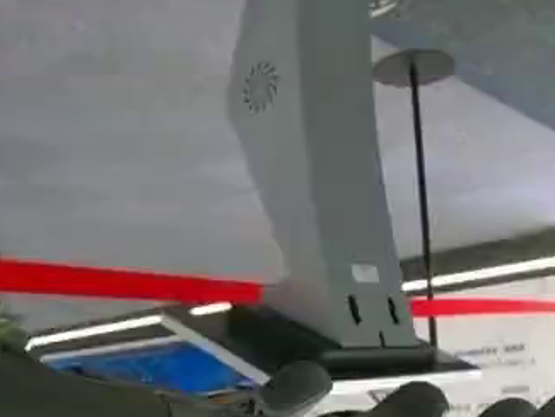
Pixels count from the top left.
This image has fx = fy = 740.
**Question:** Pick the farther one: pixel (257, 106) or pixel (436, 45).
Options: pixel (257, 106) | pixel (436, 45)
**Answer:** pixel (436, 45)

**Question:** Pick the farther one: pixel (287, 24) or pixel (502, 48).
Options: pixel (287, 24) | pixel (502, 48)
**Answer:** pixel (502, 48)

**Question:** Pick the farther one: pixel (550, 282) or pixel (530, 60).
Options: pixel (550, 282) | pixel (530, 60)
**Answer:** pixel (550, 282)

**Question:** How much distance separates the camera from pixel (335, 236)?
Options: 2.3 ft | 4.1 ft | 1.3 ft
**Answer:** 4.1 ft

